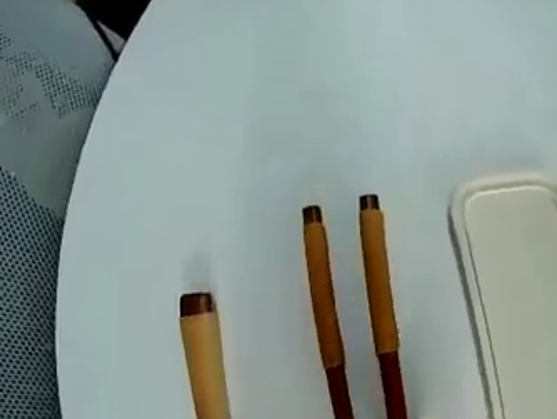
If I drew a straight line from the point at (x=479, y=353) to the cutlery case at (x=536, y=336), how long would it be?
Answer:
2.5 centimeters
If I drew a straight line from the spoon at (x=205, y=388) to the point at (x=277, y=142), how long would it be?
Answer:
11.2 centimeters
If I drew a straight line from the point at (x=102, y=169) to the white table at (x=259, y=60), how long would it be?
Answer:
11.3 centimeters
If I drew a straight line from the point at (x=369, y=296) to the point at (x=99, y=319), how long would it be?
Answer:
13.7 centimeters
